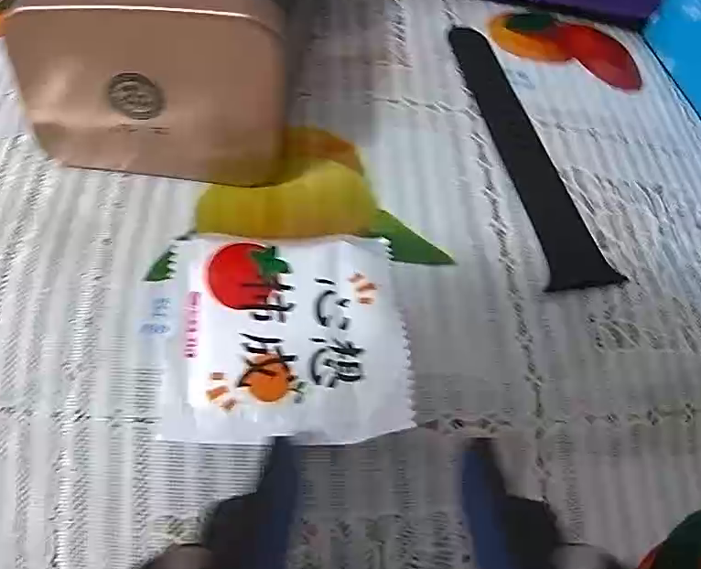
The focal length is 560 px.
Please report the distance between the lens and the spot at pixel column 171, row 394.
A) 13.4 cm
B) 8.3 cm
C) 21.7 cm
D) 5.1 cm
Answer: A
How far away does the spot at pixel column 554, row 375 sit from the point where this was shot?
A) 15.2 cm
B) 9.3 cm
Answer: A
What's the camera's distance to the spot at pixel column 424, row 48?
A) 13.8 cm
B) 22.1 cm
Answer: B
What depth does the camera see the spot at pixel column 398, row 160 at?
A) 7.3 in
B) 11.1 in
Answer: A
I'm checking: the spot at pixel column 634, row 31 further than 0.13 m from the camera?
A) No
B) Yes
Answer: B
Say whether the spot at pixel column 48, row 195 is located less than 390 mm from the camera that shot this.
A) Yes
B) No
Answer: A
